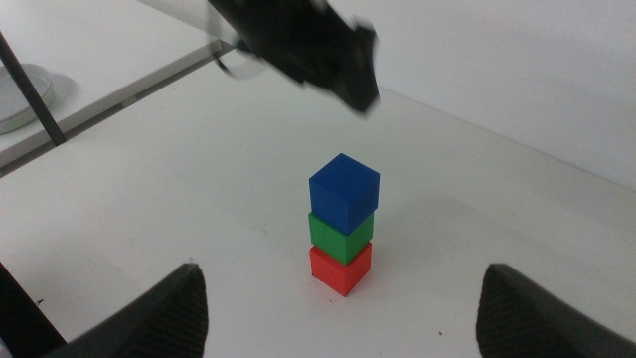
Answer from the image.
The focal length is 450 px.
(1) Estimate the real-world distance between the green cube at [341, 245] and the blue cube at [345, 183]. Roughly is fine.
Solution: Around 7 cm
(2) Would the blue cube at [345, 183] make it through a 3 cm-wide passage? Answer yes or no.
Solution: No
